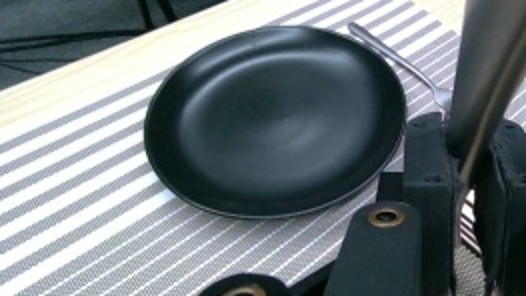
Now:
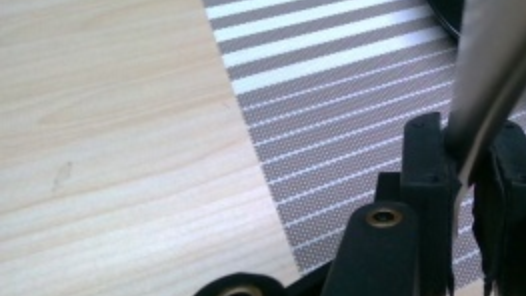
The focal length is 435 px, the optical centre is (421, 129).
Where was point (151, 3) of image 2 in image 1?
out of view
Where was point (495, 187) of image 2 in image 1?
on the gripper
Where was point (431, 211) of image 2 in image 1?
on the gripper
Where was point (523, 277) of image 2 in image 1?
on the gripper
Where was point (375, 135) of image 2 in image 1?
out of view
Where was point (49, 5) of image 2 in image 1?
out of view
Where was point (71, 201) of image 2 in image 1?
out of view
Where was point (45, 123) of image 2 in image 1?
out of view
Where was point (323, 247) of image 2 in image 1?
out of view
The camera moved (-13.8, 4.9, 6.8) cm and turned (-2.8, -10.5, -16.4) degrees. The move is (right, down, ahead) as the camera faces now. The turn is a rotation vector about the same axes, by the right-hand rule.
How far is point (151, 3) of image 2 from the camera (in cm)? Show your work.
In image 1: out of view, so can't triangulate
Depth ≈ 28.6 cm
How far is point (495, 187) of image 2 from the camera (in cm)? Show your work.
In image 1: it moves with the camera, so can't triangulate
Depth ≈ 8.4 cm
